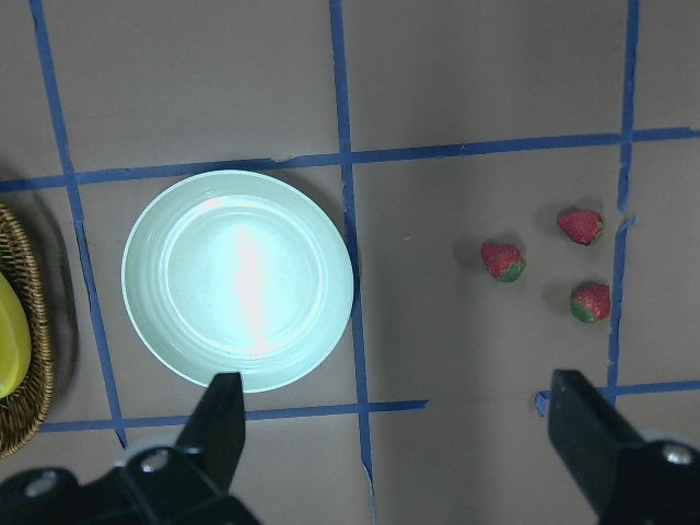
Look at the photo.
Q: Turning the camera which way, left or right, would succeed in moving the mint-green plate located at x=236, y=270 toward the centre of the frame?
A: left
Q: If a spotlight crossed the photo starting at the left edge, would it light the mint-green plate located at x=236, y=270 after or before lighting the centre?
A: before
